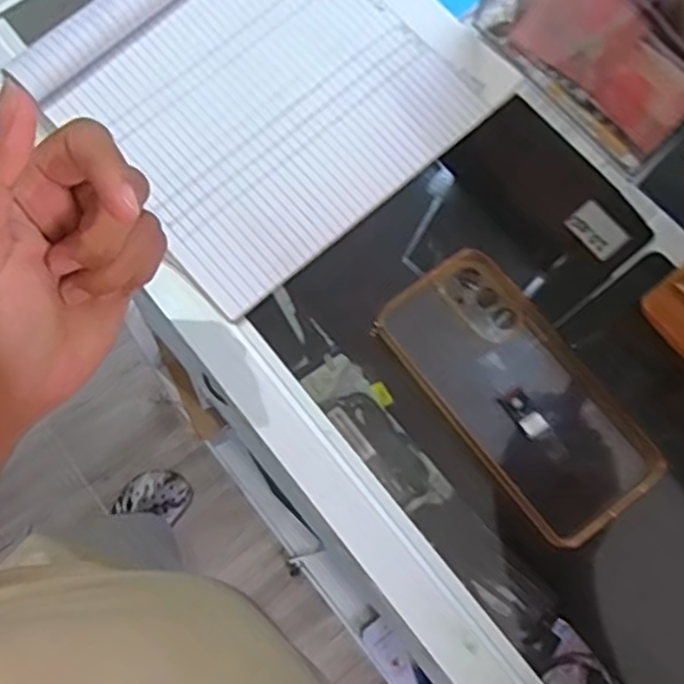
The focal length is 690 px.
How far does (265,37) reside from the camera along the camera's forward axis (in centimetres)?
45.7

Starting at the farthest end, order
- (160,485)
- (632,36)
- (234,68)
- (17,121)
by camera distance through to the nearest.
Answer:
(160,485)
(234,68)
(632,36)
(17,121)

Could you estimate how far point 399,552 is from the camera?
1.247 ft

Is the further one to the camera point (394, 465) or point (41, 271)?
point (394, 465)

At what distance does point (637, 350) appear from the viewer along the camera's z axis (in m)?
0.503

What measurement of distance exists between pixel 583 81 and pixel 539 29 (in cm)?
4.2

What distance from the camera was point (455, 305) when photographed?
422 mm

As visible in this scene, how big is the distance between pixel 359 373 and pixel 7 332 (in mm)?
402

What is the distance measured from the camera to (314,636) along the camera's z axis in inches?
51.53

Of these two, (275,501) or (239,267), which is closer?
(239,267)

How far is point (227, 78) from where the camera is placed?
446 millimetres

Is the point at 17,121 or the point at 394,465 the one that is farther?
the point at 394,465

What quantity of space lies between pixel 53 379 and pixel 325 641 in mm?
1153

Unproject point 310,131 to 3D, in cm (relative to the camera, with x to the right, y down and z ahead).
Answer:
(-2.1, -13.2, 44.2)

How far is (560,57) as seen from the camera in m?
0.445

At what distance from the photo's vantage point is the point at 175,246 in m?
0.408

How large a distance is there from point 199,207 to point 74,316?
5.21 inches

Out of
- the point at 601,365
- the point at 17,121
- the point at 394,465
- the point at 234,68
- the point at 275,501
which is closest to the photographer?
the point at 17,121

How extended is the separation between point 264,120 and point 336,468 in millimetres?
223

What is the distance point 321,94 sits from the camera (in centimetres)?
44.9

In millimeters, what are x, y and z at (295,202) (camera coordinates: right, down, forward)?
(-30, -85, 428)

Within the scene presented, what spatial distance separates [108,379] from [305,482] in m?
1.119

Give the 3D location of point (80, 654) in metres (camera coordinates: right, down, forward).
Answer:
(-0.107, 0.127, 0.266)
